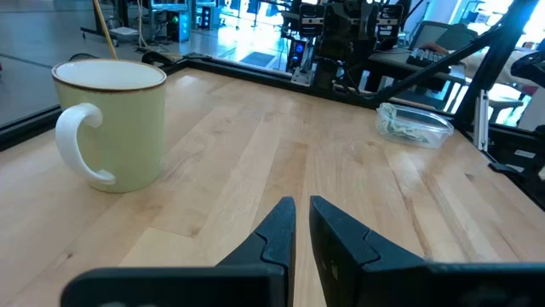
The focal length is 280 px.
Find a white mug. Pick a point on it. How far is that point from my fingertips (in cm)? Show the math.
Where the fingertips would meet: pixel (300, 205), depth ≈ 11.0 cm
White mug: pixel (115, 124), depth ≈ 25.3 cm
Ahead = object depth - fingertip depth = 25.3 - 11.0 = 14.3 cm
Right of the fingertips ≈ -15.7 cm
Down from the fingertips ≈ -4.9 cm
Distance = √(ahead² + right² + down²) = √(14.3² + (-15.7)² + (-4.9)²) = 21.8 cm
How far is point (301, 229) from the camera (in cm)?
30.5
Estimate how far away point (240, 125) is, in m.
0.507
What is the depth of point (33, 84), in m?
2.608
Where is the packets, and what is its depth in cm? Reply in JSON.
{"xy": [400, 127], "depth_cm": 56.3}
